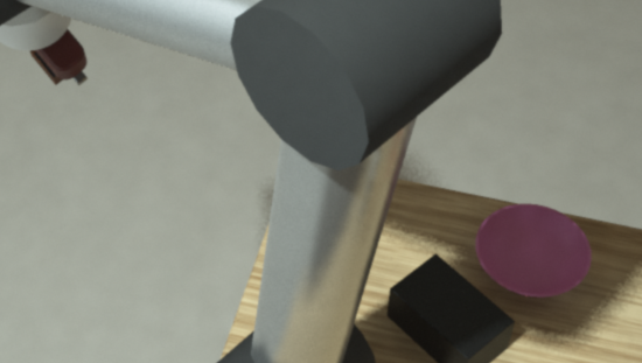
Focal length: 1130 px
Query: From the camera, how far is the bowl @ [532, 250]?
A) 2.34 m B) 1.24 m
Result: B
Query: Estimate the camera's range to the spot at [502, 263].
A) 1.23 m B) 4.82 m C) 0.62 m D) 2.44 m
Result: A
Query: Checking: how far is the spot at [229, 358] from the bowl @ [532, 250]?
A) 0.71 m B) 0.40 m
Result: B
